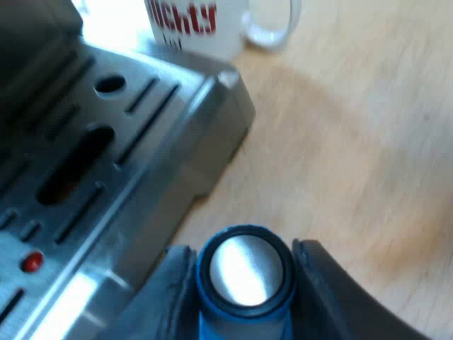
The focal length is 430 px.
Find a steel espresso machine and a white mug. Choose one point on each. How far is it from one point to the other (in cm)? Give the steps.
Steel espresso machine: pixel (117, 137), depth ~ 23.7 cm
White mug: pixel (214, 28), depth ~ 31.7 cm
Offset across the image ~ 10.1 cm
Depth offset = 31.7 - 23.7 = 8.0 cm
Distance = sqrt(offset across the image**2 + depth offset**2) = sqrt(10.1**2 + 8.0**2) = 12.9 cm
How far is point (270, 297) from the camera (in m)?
0.10
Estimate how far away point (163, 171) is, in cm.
22.6
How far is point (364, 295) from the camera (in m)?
0.09
